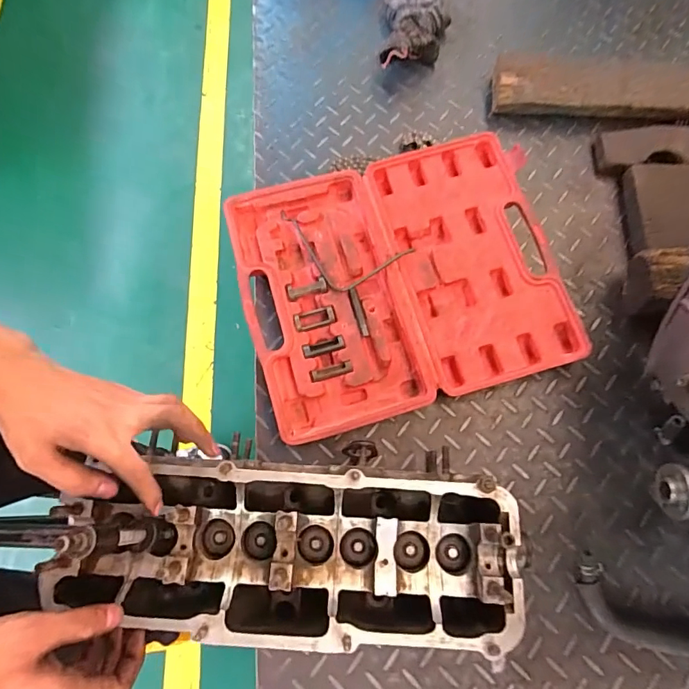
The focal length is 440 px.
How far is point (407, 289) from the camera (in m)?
0.554
